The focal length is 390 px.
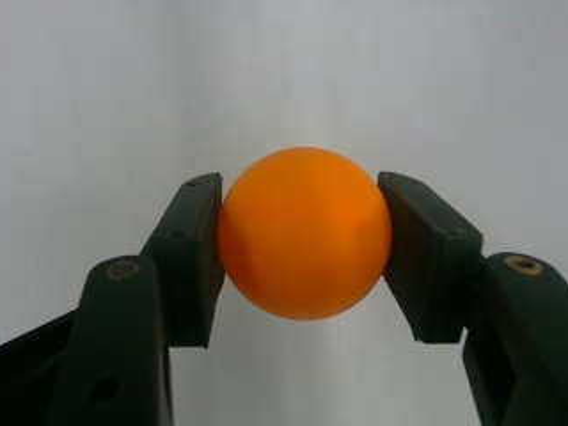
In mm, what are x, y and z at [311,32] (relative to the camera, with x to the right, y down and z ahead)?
(13, -84, 180)

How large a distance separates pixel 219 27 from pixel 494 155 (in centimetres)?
14.1

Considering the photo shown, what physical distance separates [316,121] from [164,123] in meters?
0.071

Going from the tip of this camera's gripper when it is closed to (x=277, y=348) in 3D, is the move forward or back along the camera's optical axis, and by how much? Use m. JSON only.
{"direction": "forward", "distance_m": 0.066}

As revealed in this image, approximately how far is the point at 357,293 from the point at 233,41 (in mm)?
138

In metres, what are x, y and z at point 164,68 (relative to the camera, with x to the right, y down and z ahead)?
(-0.056, -0.068, 0.179)

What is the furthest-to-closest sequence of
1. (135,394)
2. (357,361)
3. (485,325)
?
(357,361), (485,325), (135,394)

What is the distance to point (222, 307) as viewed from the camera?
17.8 cm

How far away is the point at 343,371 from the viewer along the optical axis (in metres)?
0.179

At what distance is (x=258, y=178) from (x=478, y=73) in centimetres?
14.0

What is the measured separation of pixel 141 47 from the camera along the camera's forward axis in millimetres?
179

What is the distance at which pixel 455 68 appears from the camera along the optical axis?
0.180 metres

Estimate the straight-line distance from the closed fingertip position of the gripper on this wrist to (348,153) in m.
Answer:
0.079

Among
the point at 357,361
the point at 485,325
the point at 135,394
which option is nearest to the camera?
the point at 135,394

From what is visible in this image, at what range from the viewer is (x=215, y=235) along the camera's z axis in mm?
95

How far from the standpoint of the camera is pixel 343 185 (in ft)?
0.305

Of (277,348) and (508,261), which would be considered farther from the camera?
(277,348)

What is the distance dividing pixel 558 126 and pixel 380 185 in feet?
0.411

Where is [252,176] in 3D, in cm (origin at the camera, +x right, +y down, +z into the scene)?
(-0.8, -0.9, 9.7)

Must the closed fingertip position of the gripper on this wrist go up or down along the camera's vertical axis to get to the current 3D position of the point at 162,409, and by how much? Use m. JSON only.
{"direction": "down", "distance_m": 0.016}

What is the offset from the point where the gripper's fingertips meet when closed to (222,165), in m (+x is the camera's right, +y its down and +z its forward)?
(-0.034, -0.030, 0.066)

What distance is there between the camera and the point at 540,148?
7.09 inches

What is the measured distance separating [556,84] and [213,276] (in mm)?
184

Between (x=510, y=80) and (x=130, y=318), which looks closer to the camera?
(x=130, y=318)

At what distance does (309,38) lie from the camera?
18.0 cm

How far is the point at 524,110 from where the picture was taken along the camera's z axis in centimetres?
18.0

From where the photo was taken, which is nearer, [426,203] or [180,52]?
[426,203]
